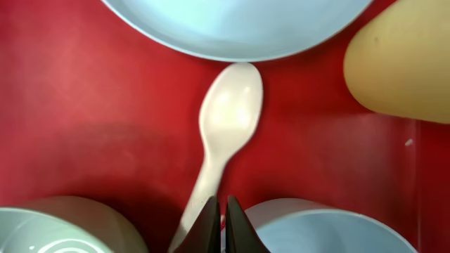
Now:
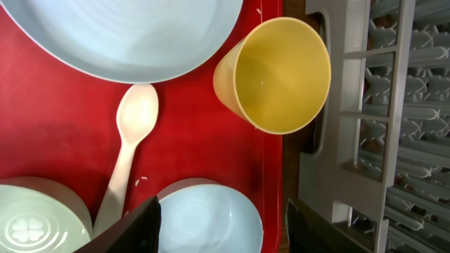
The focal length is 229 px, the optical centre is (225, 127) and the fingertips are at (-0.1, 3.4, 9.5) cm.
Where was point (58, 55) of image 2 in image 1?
[131, 21]
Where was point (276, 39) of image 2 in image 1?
out of view
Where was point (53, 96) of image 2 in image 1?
[119, 85]
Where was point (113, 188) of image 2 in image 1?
[187, 225]
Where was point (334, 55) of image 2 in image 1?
out of view
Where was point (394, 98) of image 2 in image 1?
out of view
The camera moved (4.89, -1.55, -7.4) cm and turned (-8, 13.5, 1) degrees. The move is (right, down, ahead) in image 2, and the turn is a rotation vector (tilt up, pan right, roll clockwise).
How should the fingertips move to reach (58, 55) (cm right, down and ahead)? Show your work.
Same point in image 1: (131, 21)
Lens distortion: small
Without the rotation = (131, 21) rotated by (8, -13.5, -1) degrees = (44, -39)
Parallax in y = -39 - 55 = -94 px
Pixels from centre = -39 - 127 = -166 px
Depth = (focal length × move down - pixels from centre × move ahead) / parallax = (229 × (-1.55) - (-166) × (-7.4)) / (-94) = (-354.95 - 1228.4) / (-94) = -1583.35 / (-94) = 16.8 cm
Right of the camera = (x - centre x) × depth / focal length = (58 - 225) × 16.8 / 229 = -12.3 cm
Down from the camera = (y - centre y) × depth / focal length = (55 - 127) × 16.8 / 229 = -5.3 cm
From the fingertips = (right, down, depth) - fingertips = (-12.3, -5.3, 16.8) - (-0.1, 3.4, 9.5) = (-12.2, -8.7, 7.3) cm
If I closed now, would that point be between the fingertips? no
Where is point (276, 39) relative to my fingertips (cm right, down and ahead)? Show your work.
Same point in image 1: out of view, so can't triangulate
Depth ≈ 17.2 cm
Right of the camera = (x - centre x) × depth / focal length = (276 - 225) × 17.2 / 229 = 3.8 cm
Down from the camera = (y - centre y) × depth / focal length = (39 - 127) × 17.2 / 229 = -6.6 cm
From the fingertips = (right, down, depth) - fingertips = (3.8, -6.6, 17.2) - (-0.1, 3.4, 9.5) = (3.9, -10.0, 7.7) cm
If I closed now, would that point be between the fingertips? no
